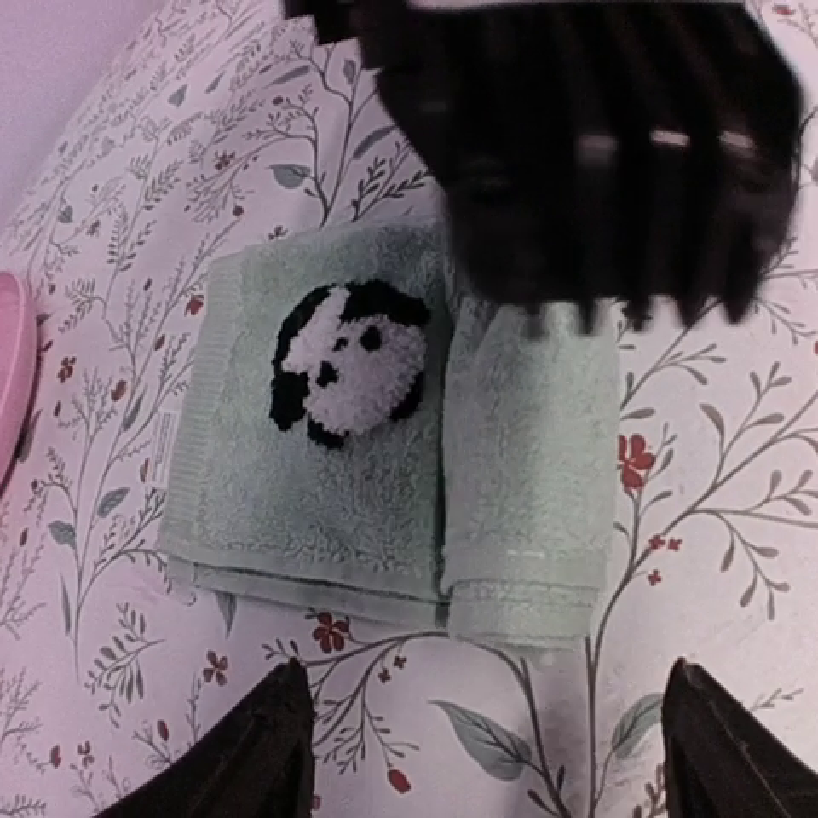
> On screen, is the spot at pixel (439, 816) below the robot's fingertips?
Yes.
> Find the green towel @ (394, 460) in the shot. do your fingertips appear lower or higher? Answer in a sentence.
In the shot, the fingertips appear lower than the green towel @ (394, 460).
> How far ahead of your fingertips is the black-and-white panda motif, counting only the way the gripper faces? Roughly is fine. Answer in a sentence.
The axial distance from the jaws to the black-and-white panda motif is 0.10 m.
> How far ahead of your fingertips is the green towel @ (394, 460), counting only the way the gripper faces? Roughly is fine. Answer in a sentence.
The axial distance from the jaws to the green towel is 0.07 m.
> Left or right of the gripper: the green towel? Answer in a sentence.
Relative to the gripper, the green towel is on the left.
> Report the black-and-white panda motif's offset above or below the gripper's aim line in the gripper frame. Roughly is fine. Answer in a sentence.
From the hand camera's perspective, the black-and-white panda motif is offset from the gripper centerline by 0.02 m up.
